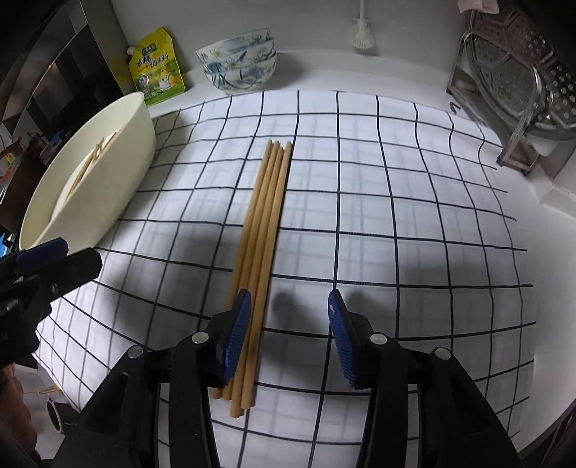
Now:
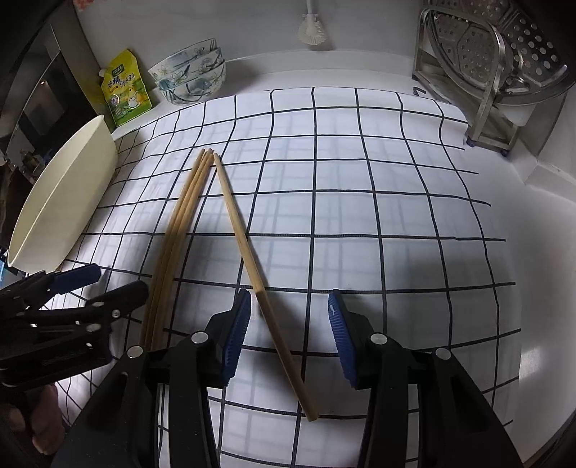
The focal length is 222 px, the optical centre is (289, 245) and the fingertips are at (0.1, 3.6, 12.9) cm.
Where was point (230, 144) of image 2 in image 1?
[298, 139]
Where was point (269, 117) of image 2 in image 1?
[334, 118]
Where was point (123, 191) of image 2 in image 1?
[170, 175]
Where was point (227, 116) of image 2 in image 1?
[289, 110]
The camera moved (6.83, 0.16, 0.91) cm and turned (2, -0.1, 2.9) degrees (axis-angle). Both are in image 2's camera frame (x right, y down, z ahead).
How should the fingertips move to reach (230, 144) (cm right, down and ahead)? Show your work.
In image 1: (298, 139)
Lens distortion: too large to triangulate
Depth by eye ≈ 21.6 cm
Right of the camera ≈ -6.4 cm
Down from the camera ≈ -10.9 cm
Offset = (right, down, depth) − fingertips = (-6.4, -10.9, 21.6) − (0.1, 3.6, 12.9) = (-6.5, -14.5, 8.7) cm
Would closing now pinch that exact spot? no
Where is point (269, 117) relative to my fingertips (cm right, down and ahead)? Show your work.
In image 1: (334, 118)
Lens distortion: too large to triangulate
Depth by eye ≈ 22.2 cm
Right of the camera ≈ -2.3 cm
Down from the camera ≈ -14.6 cm
Offset = (right, down, depth) − fingertips = (-2.3, -14.6, 22.2) − (0.1, 3.6, 12.9) = (-2.4, -18.2, 9.3) cm
Would closing now pinch that exact spot? no
